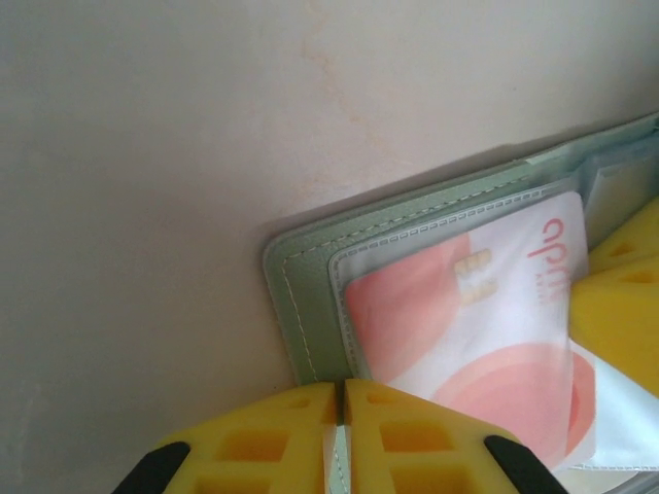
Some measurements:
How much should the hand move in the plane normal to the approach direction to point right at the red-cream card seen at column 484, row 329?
Right 33 millimeters, up 15 millimeters.
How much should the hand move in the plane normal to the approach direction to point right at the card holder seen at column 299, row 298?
Left 7 millimeters, up 30 millimeters.
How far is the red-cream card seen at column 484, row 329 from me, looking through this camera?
91 millimeters.
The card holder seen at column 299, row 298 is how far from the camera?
76 millimeters.
